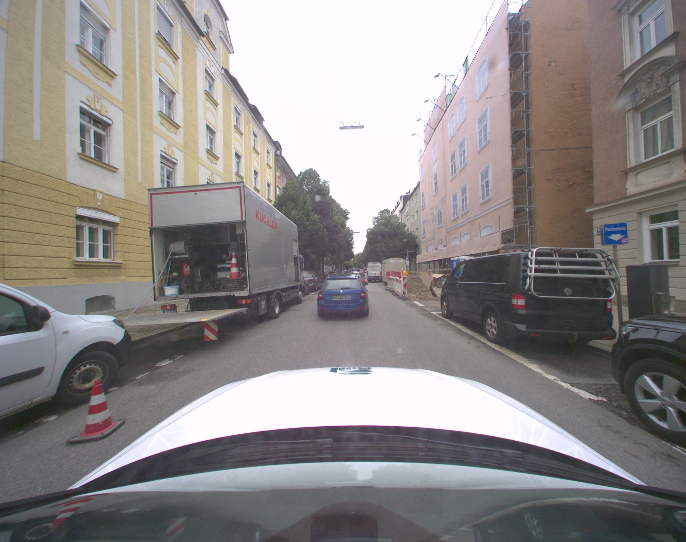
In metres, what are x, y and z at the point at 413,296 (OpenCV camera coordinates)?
(3.84, 1.53, 14.90)

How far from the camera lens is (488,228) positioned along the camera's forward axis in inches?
632

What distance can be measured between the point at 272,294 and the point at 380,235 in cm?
3233

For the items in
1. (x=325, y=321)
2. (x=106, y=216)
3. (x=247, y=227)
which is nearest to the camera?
(x=247, y=227)

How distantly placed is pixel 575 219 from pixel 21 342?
19022mm

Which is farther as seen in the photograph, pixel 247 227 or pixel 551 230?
pixel 551 230

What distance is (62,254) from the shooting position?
27.8 feet

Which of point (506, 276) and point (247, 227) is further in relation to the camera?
point (247, 227)

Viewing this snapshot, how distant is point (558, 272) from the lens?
4643mm

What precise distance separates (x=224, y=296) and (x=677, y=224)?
43.7 ft

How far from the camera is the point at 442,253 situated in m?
22.8

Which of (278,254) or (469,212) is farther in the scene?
(469,212)

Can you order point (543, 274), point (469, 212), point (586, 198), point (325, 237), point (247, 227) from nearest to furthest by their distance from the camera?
point (543, 274), point (247, 227), point (586, 198), point (469, 212), point (325, 237)

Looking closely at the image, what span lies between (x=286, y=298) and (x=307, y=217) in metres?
14.4

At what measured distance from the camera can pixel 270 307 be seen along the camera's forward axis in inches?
331

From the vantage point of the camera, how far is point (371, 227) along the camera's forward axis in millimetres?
42366

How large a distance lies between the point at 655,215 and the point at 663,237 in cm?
87

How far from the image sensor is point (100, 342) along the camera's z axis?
348 cm

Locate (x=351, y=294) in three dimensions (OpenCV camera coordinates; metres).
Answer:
(0.11, 0.76, 7.97)

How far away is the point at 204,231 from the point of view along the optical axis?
8.53 metres

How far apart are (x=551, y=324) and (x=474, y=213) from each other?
49.4ft

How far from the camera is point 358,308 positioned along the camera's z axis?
7.90 meters

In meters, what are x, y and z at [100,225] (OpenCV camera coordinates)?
(-9.62, -1.69, 9.98)
